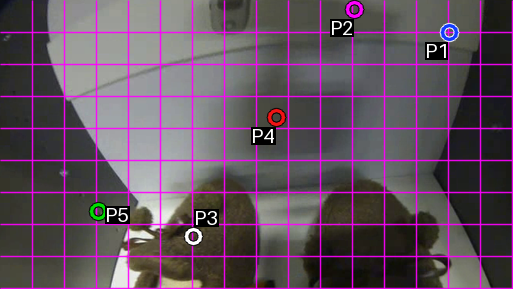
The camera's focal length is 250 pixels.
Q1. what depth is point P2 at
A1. 12.7 cm

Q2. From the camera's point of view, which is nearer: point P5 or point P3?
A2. point P3

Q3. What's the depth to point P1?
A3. 12.1 cm

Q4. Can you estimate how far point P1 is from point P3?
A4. 22.9 cm

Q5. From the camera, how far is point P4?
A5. 19.0 cm

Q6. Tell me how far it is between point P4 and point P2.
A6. 10.5 cm

